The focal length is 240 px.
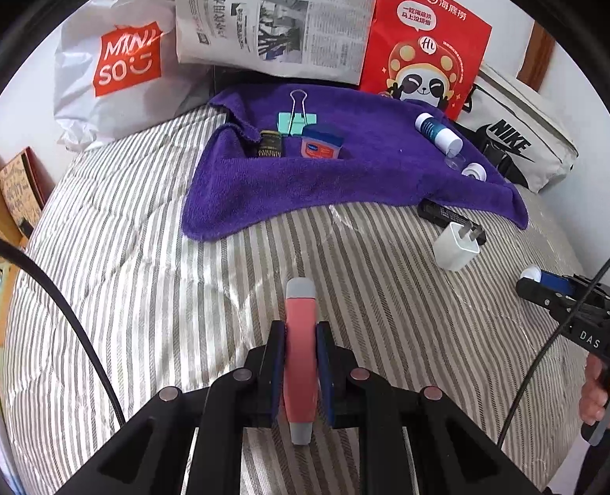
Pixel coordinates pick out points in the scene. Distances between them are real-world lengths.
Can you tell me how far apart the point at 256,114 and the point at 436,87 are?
30.9 cm

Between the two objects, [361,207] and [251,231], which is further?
[361,207]

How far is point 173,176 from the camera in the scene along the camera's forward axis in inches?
7.48

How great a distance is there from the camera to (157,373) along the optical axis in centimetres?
9.8

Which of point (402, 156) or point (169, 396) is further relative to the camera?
point (402, 156)

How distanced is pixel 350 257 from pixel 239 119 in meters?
0.165

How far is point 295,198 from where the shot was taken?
0.561ft

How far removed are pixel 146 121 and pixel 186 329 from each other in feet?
0.924

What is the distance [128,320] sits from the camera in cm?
11.1

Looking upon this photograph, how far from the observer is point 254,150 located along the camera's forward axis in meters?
0.194

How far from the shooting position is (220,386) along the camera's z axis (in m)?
0.067

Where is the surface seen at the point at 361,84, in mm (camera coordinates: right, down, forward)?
(87, -253, 301)

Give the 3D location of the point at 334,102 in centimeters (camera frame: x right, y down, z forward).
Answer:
(4.2, -20.6, 29.4)

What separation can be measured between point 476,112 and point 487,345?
44.2 centimetres

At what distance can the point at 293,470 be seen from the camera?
78mm

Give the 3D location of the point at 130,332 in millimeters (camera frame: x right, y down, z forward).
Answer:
(-103, 48, 107)

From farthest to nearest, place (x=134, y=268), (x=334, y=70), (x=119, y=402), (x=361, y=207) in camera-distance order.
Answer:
1. (x=334, y=70)
2. (x=361, y=207)
3. (x=134, y=268)
4. (x=119, y=402)

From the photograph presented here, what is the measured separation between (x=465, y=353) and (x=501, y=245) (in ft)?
0.492

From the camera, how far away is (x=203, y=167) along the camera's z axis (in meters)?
0.156

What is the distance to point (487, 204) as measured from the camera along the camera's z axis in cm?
21.8

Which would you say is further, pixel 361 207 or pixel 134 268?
pixel 361 207

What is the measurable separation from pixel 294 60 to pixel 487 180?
0.971 ft

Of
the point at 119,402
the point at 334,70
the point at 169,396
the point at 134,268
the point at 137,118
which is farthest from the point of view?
the point at 334,70
